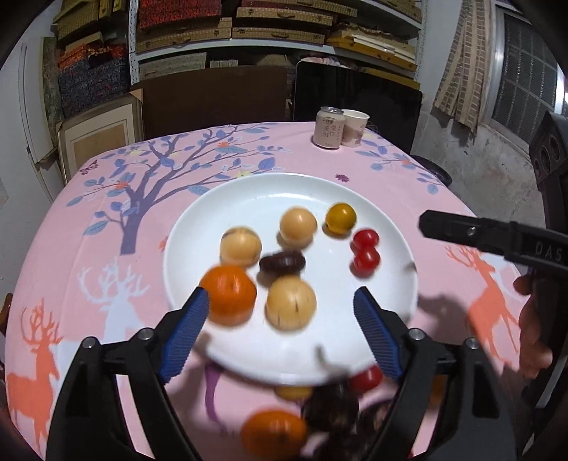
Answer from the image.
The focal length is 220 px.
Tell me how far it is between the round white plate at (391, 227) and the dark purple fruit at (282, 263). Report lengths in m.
about 0.149 m
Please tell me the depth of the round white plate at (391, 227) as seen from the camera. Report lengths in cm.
about 24.3 cm
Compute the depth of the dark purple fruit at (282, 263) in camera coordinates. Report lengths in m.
about 0.187 m
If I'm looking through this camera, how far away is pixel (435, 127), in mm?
about 1196 mm
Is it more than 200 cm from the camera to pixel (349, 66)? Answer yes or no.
no
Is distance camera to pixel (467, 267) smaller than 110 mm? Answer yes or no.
no
